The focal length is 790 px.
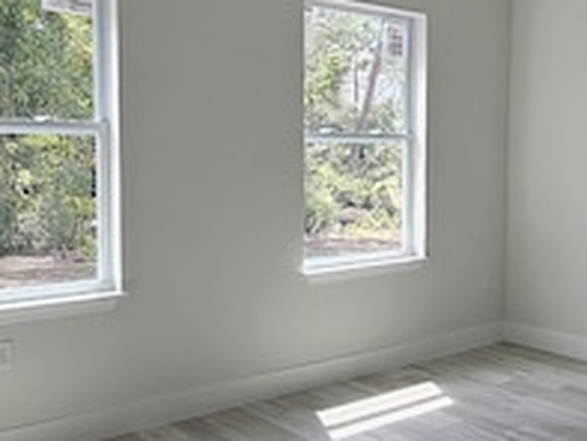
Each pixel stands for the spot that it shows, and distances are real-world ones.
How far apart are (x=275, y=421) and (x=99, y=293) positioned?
1.00m

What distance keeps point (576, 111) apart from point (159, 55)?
8.14 feet

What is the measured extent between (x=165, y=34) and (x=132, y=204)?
79cm

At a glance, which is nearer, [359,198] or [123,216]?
[123,216]

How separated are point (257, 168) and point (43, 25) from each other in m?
1.13

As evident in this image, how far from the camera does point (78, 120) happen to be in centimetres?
380

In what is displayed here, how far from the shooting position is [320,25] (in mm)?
4406

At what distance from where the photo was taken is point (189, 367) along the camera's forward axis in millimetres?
4103

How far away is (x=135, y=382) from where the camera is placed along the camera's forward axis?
3.98 metres

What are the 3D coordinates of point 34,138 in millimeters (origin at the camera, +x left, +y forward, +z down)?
(1032, 3730, -353)

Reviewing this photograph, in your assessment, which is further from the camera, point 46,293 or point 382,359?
point 382,359

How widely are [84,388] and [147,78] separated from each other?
4.62ft

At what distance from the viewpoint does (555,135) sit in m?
4.84

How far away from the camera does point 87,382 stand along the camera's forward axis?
3.87 meters

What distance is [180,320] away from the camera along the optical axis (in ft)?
13.3

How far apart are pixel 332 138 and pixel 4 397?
1.98 m

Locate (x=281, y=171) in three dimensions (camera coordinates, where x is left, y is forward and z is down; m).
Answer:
(0.02, 4.26, -0.26)

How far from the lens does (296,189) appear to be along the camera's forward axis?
14.2 ft

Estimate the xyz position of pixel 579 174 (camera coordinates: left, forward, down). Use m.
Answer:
(-1.80, 4.71, -0.29)

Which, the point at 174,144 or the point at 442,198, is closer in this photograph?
the point at 174,144

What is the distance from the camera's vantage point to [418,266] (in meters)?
4.84
